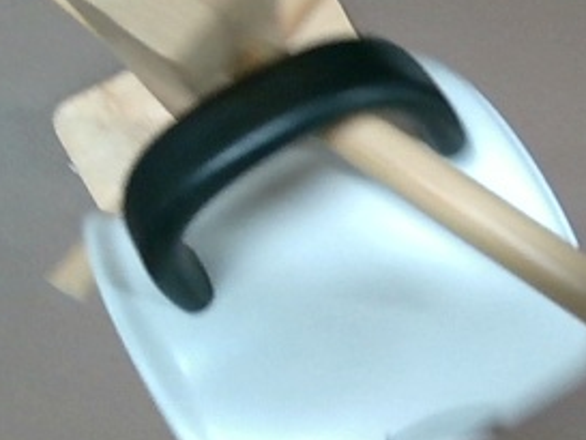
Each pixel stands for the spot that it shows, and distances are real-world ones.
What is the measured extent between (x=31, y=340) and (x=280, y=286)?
1.056ft

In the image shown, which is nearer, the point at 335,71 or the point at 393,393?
the point at 335,71

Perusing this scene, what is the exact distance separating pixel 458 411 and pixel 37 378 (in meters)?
0.34

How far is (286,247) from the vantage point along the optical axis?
0.552ft

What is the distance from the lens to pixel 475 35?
18.29 inches

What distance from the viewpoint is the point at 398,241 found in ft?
0.53

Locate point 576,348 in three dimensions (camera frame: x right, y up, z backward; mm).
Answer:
(56, -26, -159)

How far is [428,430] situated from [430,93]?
0.221 feet

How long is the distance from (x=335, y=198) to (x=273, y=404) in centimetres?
4.4

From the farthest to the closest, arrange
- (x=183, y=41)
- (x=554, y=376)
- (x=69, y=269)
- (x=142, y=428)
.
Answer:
(x=142, y=428) > (x=69, y=269) > (x=554, y=376) > (x=183, y=41)

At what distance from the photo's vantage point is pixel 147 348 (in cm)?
17.6

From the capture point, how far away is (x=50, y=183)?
1.522ft

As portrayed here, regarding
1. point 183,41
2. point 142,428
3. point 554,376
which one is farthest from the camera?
point 142,428

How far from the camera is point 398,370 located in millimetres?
165

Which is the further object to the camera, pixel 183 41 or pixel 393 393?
pixel 393 393

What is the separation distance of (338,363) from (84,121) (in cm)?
32.1

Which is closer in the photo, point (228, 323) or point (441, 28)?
point (228, 323)

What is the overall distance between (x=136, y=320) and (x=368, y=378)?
4.9 centimetres

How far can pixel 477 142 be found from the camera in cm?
15.6

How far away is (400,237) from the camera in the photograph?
0.16m

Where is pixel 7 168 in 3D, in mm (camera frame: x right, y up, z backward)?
(-144, 25, -464)

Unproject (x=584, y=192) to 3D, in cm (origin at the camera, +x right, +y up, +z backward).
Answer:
(16.6, 1.7, -45.8)

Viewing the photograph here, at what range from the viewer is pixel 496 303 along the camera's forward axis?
159 mm
